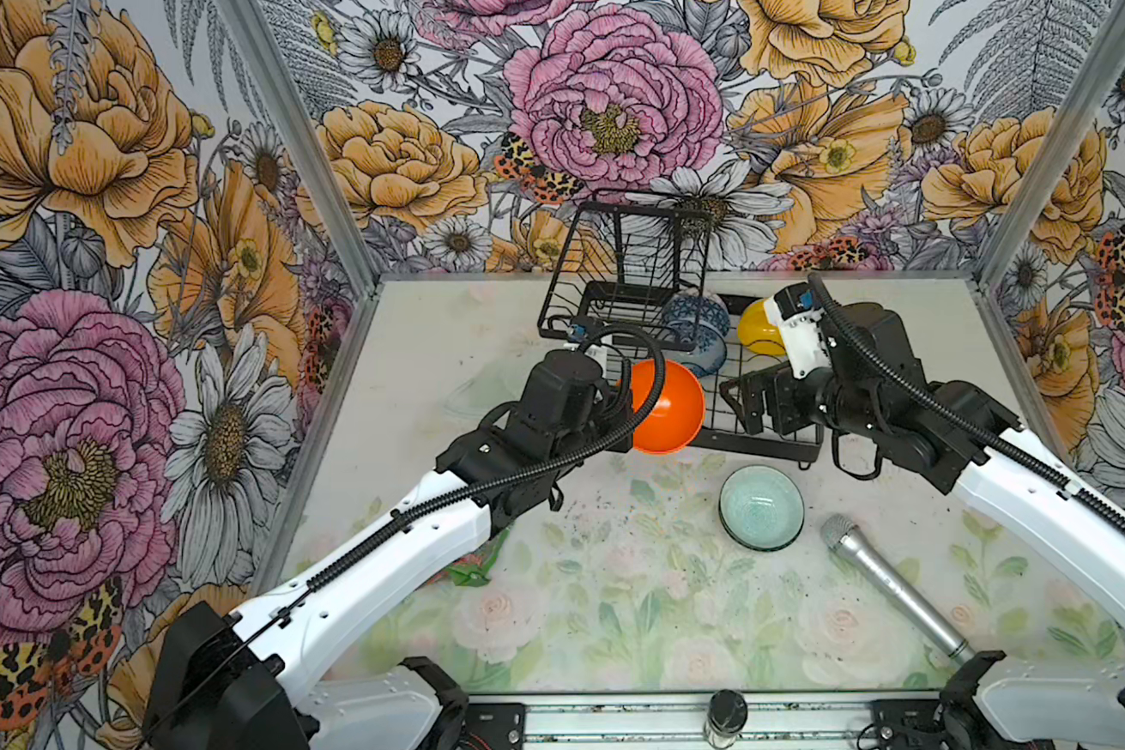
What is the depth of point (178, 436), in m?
0.777
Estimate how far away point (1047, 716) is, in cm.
57.1
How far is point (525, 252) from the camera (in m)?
1.240
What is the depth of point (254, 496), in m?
0.928
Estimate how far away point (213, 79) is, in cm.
84.8
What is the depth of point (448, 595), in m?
0.862
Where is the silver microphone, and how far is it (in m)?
(841, 530), 0.880 m
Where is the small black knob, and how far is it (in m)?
(727, 709), 0.686 m
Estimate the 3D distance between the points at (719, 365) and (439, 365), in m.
0.475
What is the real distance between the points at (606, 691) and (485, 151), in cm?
81.9
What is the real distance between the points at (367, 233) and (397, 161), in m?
0.188
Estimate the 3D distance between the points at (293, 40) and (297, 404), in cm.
54.6
